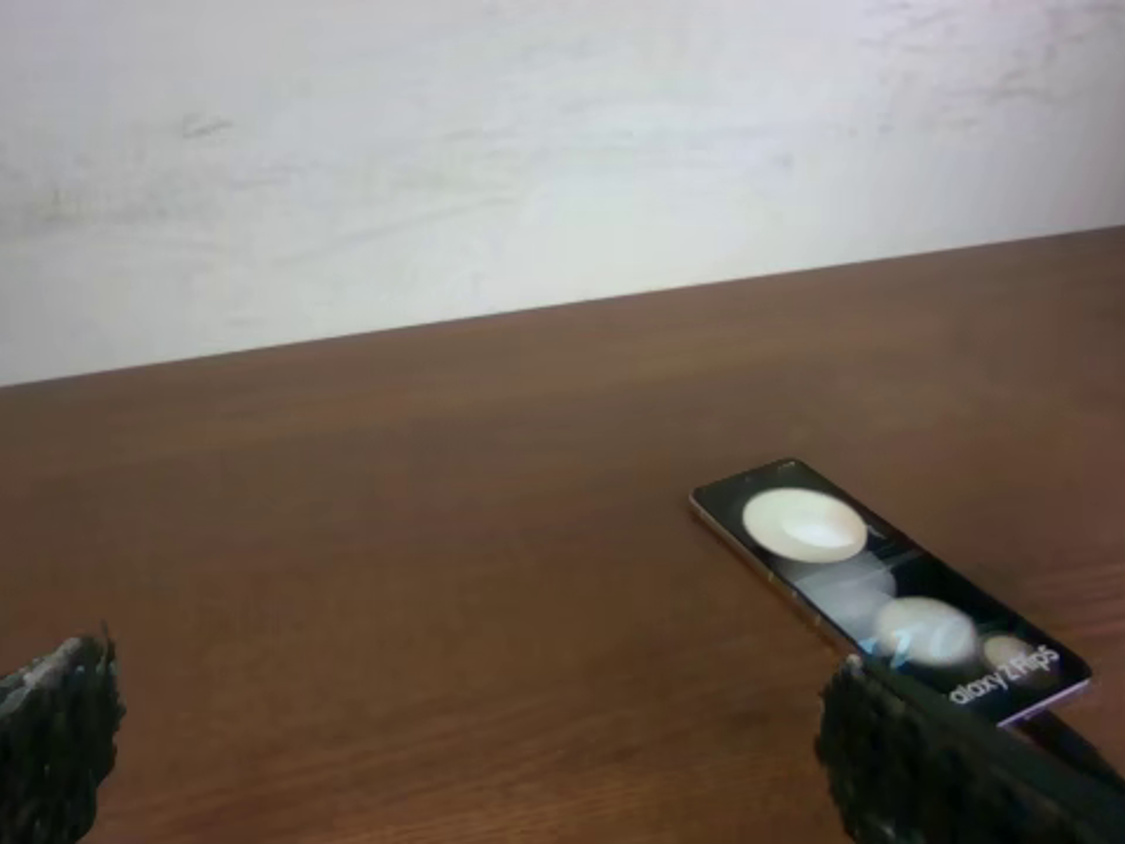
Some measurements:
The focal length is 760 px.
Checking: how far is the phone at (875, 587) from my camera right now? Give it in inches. 13 inches
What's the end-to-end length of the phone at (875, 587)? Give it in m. 0.17 meters
